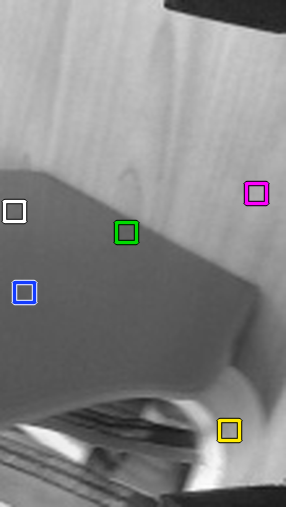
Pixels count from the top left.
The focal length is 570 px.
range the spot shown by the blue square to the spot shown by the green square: 6.5 cm
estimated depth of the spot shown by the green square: 19.8 cm
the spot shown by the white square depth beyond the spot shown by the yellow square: 7.1 cm
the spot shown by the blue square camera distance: 14.0 cm
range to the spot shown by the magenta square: 17.8 cm
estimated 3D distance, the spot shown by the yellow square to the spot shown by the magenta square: 8.2 cm
